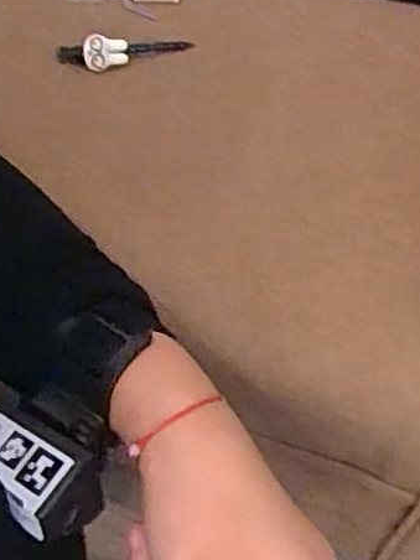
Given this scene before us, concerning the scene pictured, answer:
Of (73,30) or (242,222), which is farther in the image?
(73,30)

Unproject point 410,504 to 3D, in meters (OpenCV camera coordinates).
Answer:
(0.123, 0.138, 0.423)

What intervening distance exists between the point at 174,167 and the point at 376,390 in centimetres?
16.6

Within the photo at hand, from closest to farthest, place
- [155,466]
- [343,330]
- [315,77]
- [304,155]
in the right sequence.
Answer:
[155,466], [343,330], [304,155], [315,77]

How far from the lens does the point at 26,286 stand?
1.242ft

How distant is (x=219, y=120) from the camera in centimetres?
41.6

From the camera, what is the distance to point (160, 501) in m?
0.27

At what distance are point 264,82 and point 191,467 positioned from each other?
25.9 centimetres

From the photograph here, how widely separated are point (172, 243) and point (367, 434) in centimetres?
14.7

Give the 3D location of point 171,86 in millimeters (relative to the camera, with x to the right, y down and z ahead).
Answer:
(-24, -121, 434)

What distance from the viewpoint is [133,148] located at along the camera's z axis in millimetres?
408

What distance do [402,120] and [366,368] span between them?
0.514ft

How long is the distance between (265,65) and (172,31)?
0.223ft

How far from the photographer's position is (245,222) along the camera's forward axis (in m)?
0.38

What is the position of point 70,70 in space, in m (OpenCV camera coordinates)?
(-0.087, -0.132, 0.444)

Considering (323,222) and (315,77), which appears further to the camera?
(315,77)

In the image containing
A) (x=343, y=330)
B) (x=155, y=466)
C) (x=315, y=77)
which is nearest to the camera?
(x=155, y=466)

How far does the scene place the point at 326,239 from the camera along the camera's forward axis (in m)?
0.37

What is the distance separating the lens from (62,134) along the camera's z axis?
0.42 meters

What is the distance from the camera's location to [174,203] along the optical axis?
385mm

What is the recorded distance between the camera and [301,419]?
386 millimetres

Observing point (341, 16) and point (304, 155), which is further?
point (341, 16)

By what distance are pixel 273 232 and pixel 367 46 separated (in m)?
0.17
